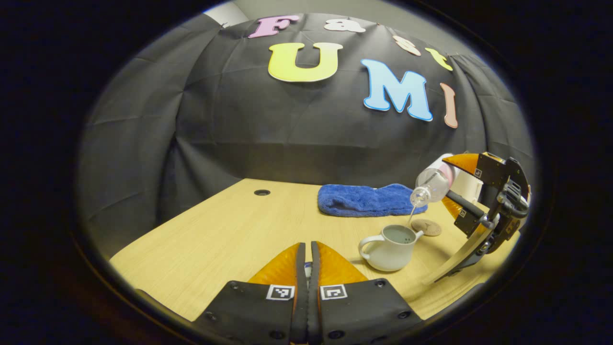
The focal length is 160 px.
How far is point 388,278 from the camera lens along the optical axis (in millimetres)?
166

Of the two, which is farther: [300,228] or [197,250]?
[300,228]

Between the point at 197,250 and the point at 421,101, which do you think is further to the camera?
the point at 421,101

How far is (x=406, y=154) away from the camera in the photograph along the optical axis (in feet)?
1.955

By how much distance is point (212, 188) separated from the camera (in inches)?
25.32

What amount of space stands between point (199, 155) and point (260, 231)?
1.840ft

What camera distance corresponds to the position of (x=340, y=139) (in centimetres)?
59.4

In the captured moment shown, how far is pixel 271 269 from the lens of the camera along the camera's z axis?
0.281 ft

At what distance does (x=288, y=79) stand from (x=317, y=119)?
0.243 m

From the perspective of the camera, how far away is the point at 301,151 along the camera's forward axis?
614 millimetres

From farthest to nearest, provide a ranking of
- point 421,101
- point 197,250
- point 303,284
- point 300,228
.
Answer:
point 421,101, point 300,228, point 197,250, point 303,284

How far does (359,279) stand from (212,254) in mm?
246

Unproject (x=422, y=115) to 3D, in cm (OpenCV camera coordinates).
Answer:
(55.8, -34.2, 52.9)

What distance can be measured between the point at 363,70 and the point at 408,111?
0.302 meters

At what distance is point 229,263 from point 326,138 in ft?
1.861

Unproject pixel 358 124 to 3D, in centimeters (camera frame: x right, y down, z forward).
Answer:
(21.4, -24.7, 57.6)

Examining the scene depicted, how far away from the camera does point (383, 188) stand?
534 mm

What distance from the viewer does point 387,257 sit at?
0.594 feet

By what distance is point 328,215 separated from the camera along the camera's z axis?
1.307 feet

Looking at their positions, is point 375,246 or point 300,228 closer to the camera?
point 375,246

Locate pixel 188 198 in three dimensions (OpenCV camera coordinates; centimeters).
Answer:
(-63.3, 12.6, 63.1)

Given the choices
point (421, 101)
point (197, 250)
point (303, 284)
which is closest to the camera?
point (303, 284)

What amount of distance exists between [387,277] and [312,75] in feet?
2.490
